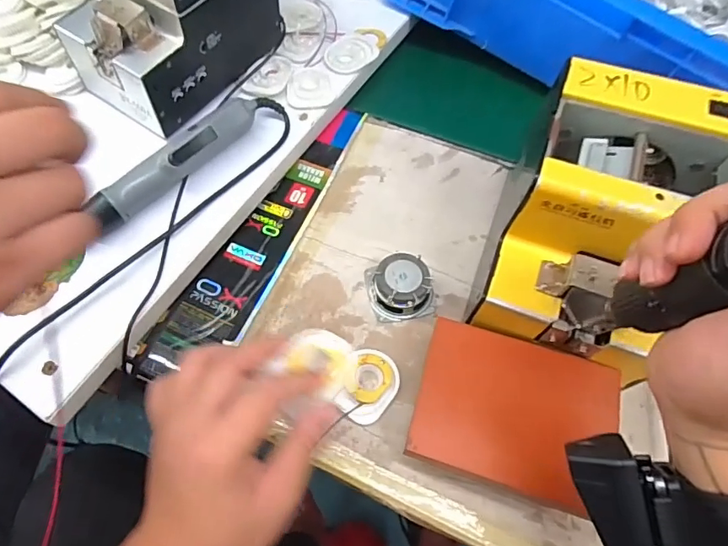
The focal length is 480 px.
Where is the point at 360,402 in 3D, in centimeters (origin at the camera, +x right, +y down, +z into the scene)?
(-0.5, 10.2, 38.4)

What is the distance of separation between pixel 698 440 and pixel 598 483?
5.0cm

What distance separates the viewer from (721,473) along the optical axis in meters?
0.23

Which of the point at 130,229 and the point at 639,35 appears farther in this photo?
the point at 639,35

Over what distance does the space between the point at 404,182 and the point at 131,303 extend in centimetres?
28.5

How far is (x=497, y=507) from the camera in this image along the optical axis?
365 millimetres

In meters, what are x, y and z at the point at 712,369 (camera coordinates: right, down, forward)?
(0.128, 0.036, 0.201)

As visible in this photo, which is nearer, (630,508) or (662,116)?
(630,508)

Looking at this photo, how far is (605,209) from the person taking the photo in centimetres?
32.1

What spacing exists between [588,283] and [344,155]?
0.877ft

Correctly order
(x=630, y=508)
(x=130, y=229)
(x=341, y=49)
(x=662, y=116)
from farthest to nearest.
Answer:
1. (x=341, y=49)
2. (x=130, y=229)
3. (x=662, y=116)
4. (x=630, y=508)

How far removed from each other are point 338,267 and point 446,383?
0.15m

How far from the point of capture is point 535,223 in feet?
1.28

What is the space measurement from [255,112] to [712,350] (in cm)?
41.0

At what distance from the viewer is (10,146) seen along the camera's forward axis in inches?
7.26

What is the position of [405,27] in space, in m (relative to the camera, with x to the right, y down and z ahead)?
(0.045, -0.288, 0.575)

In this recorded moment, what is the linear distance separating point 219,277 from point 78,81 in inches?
10.63

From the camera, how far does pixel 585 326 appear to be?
35.0cm

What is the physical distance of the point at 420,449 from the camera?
33.5 centimetres

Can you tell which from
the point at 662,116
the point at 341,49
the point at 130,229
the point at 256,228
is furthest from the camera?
the point at 341,49

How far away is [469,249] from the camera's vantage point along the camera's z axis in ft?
1.54

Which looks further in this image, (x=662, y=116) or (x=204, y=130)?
(x=204, y=130)

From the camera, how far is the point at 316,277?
17.39 inches
